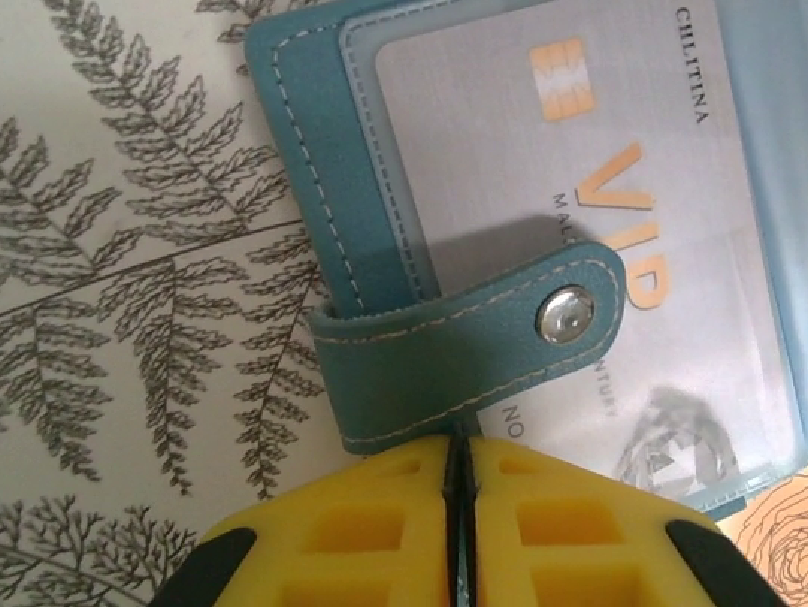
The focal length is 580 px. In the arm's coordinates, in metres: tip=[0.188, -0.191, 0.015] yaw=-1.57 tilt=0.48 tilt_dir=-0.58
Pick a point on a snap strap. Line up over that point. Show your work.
Snap strap: pixel (412, 371)
Spot straight below the gripper: (454, 452)
Gap right in the image ~ -0.009 m
Gap up in the image ~ 0.018 m
Image right, in the arm's axes = (cos(yaw), sin(yaw)) = (cos(-1.57), sin(-1.57)) = (0.001, -1.000)
Image up, in the arm's axes = (-sin(yaw), cos(yaw)) = (1.000, 0.001)
Move = gap right * image right + gap up * image up = -0.009 * (0.001, -1.000) + 0.018 * (1.000, 0.001) = (0.018, 0.009) m
Goal = tip + move = (0.188, -0.191) + (0.018, 0.009) = (0.206, -0.182) m
Length of the move = sqrt(0.018**2 + 0.009**2) = 0.02012 m
Lined up before moving (within 0.02 m)? 0.02012 >= 0.02, so no
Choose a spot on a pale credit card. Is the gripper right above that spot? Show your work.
Pale credit card: pixel (575, 117)
Spot straight below the gripper: (454, 452)
Gap right in the image ~ 0.017 m
Gap up in the image ~ 0.054 m
Image right, in the arm's axes = (cos(yaw), sin(yaw)) = (cos(-1.57), sin(-1.57)) = (0.001, -1.000)
Image up, in the arm's axes = (-sin(yaw), cos(yaw)) = (1.000, 0.001)
Move = gap right * image right + gap up * image up = 0.017 * (0.001, -1.000) + 0.054 * (1.000, 0.001) = (0.054, -0.017) m
Goal = tip + move = (0.188, -0.191) + (0.054, -0.017) = (0.242, -0.208) m
Length of the move = sqrt(0.054**2 + (-0.017)**2) = 0.057 m
Lined up (within 0.02 m)? 0.057 >= 0.02, so no
